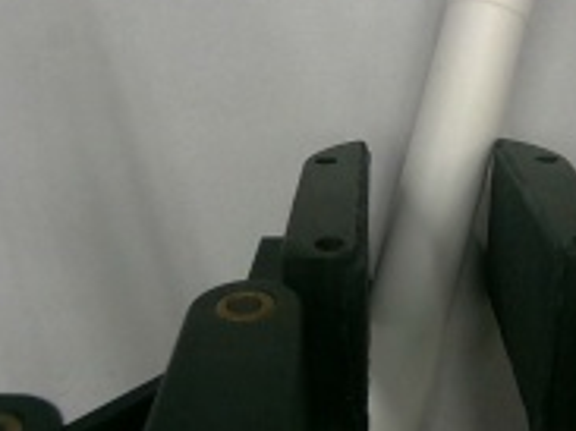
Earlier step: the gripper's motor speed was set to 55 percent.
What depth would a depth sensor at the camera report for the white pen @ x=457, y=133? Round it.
About 10 cm.
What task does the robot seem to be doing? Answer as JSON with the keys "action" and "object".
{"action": "grasp", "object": "white cylinder"}
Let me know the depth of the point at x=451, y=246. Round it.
I'd estimate 9 cm.
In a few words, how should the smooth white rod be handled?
Gently but firmly, so it doesn't slip.
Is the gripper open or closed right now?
The gripper is open, with a gap between its two jaws.
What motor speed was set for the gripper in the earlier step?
The gripper's motor speed was set to 55 percent.
